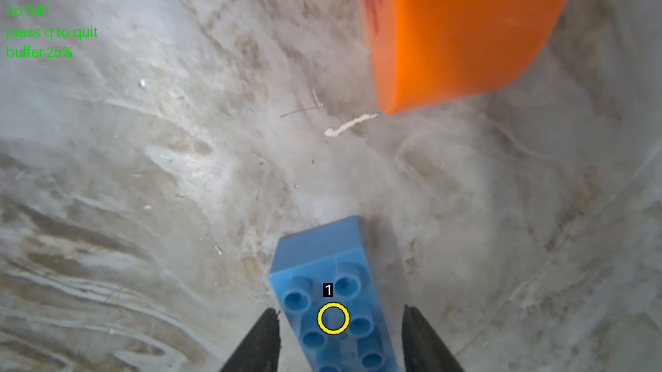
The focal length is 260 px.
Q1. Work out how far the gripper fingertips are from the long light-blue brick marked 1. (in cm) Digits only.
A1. 0.8

